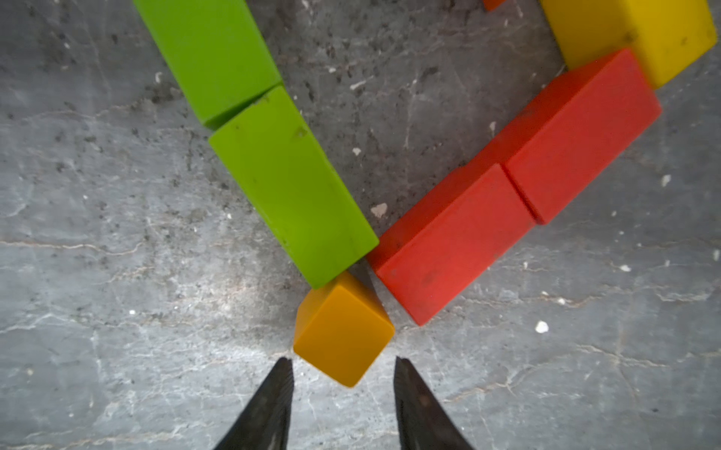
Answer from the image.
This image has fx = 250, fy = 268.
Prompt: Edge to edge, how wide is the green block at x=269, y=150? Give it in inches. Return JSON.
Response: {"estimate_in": 1.1}

